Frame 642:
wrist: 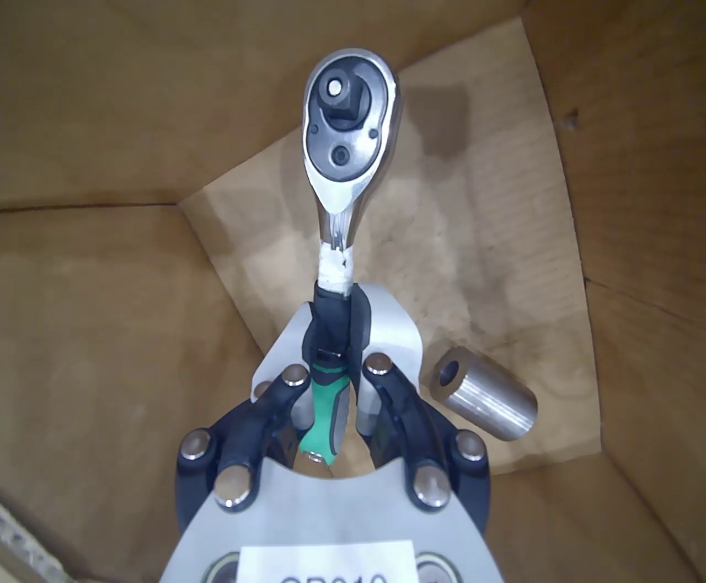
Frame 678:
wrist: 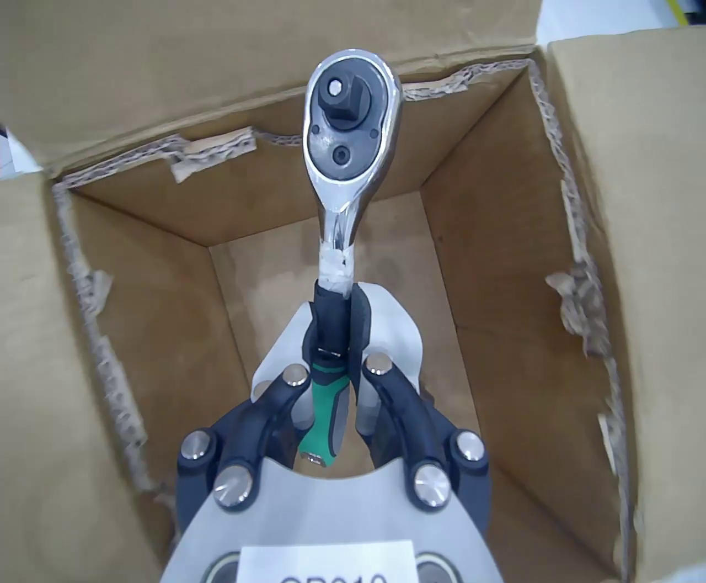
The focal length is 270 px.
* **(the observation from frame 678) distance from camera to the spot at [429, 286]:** 27.4 cm.
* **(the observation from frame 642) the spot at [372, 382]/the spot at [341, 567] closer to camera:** The spot at [341, 567].
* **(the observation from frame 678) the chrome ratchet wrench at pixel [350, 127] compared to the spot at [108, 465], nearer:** The chrome ratchet wrench at pixel [350, 127].
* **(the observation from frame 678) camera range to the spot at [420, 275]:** 27.3 cm.
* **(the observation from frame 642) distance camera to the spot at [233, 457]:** 6.5 cm.
